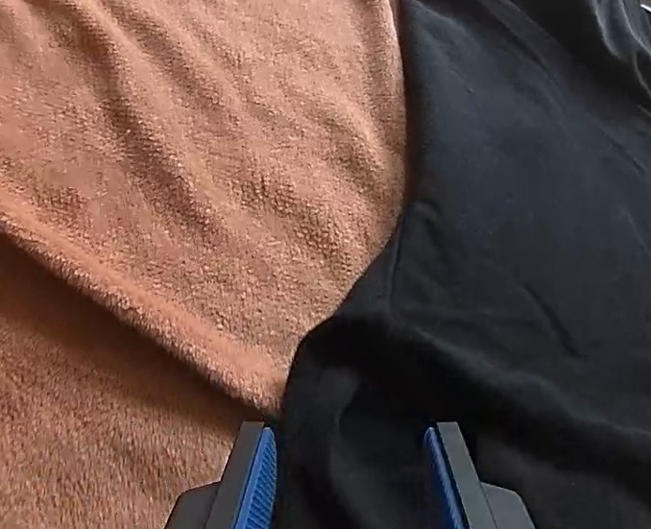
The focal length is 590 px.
**What distance separates the spot at pixel 453,156 from the camera?
A. 14.9 cm
B. 29.9 cm
C. 21.1 cm**
C.

**What distance separates the spot at pixel 76,81 from the camera?
A. 11.7 cm
B. 4.6 cm
C. 7.3 cm
D. 18.5 cm**
D.

**What distance separates the spot at pixel 514,354 from the camera?
A. 11.6 cm
B. 18.1 cm
C. 7.4 cm**
B.

**What distance separates the spot at pixel 321,296 from the camera?
A. 17.9 cm
B. 9.6 cm**
A.

**What distance separates the spot at pixel 51,442 from the camera?
A. 7.8 cm
B. 4.6 cm
C. 21.9 cm
D. 13.1 cm**
D.

**What distance separates the spot at pixel 349,40 from the camera?
A. 44.3 cm
B. 23.9 cm
C. 82.2 cm
D. 12.9 cm**
B.

**I want to know how far the spot at pixel 362,283 is from the camera.
A. 17.5 cm
B. 34.2 cm**
A.

